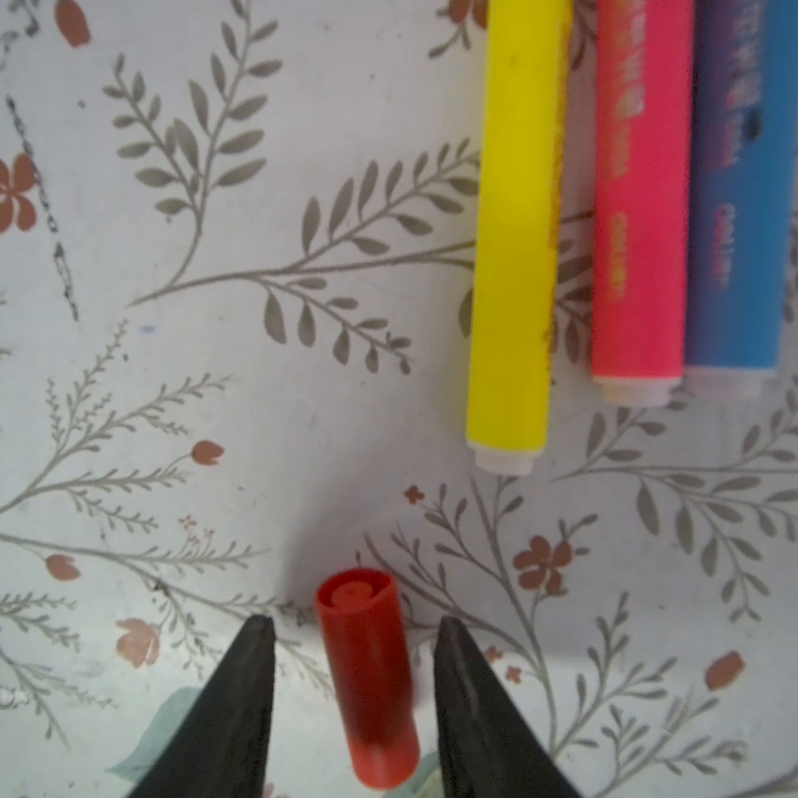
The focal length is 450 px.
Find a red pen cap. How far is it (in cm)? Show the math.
Pixel: (366, 677)
Opposite edges: (335, 686), (410, 671)
Size in pixels = √((410 - 335)² + (686 - 671)²) = 76 px
True size ≈ 1.6 cm
Distance from the camera = focal length × true size / size in pixels = 450 × 1.6 / 76 = 9.5 cm
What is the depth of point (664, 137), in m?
0.08
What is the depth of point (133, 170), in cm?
9.6
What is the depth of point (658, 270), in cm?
8.0
